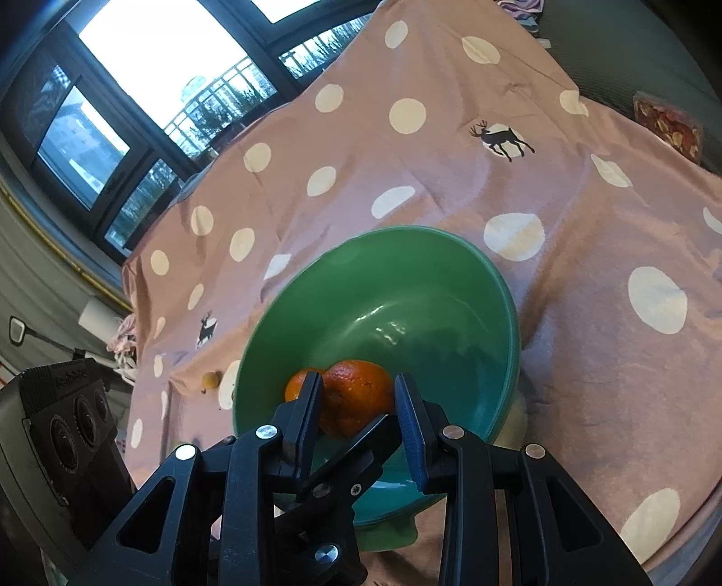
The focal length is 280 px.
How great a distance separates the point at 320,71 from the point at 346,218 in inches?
41.37

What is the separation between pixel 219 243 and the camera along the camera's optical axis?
0.558 metres

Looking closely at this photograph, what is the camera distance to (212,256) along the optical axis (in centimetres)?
57.3

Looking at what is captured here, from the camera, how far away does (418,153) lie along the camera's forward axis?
1.264 ft

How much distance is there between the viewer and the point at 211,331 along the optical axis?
1.454ft

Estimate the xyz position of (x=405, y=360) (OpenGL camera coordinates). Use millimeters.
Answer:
(37, -42, -221)

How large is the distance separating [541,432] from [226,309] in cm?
47.9

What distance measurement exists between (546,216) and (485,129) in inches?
7.89

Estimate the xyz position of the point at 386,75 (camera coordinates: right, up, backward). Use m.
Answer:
(0.048, 0.426, -0.370)

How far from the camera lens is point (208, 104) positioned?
2.834ft

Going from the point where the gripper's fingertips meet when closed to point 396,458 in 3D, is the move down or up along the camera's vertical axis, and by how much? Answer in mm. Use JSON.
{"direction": "down", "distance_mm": 70}

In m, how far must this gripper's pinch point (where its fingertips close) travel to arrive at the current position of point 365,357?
0.113

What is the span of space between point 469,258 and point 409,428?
0.112m

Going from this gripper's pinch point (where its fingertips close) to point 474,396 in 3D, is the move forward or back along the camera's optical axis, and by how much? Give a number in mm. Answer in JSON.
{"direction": "forward", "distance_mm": 39}

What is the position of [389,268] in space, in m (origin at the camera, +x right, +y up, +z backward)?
(0.024, 0.034, -0.228)

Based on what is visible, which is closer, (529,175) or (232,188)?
(529,175)

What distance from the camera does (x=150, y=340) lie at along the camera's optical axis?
0.638 m

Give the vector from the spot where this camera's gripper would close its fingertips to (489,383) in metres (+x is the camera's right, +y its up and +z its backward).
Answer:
(0.082, -0.011, -0.032)

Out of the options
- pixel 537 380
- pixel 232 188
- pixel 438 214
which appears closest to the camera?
pixel 537 380

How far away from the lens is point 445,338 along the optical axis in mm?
207

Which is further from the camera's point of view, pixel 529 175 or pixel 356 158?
pixel 356 158

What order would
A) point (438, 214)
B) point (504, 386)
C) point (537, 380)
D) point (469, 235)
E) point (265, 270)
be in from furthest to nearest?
point (265, 270)
point (438, 214)
point (469, 235)
point (537, 380)
point (504, 386)

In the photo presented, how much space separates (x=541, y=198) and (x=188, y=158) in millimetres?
1300

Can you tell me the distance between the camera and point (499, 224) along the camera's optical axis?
0.251 m

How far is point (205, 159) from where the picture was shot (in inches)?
40.41

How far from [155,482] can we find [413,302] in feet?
0.716
